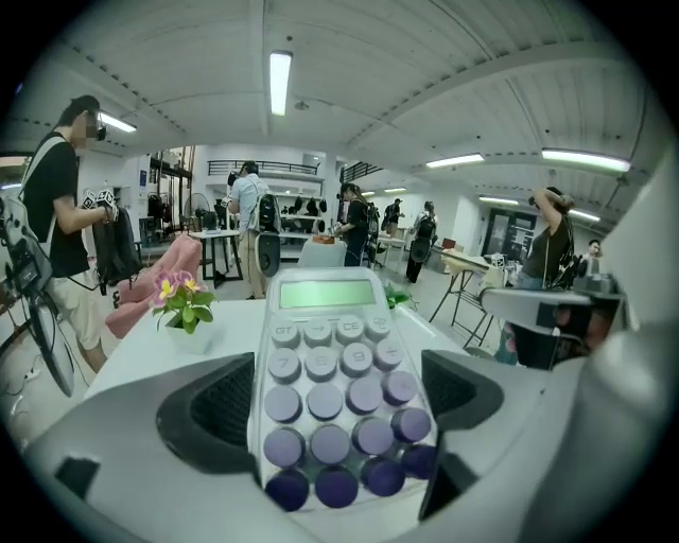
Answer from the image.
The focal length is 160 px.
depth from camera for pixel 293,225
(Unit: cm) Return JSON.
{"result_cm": 373}
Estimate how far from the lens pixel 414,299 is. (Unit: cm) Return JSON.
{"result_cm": 249}
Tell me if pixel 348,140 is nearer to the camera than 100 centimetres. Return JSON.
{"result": false}
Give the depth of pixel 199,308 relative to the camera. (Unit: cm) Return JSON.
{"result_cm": 21}
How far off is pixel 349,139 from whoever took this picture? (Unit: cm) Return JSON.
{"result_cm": 299}
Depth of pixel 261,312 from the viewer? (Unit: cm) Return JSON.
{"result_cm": 39}
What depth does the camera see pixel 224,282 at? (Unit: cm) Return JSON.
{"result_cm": 222}
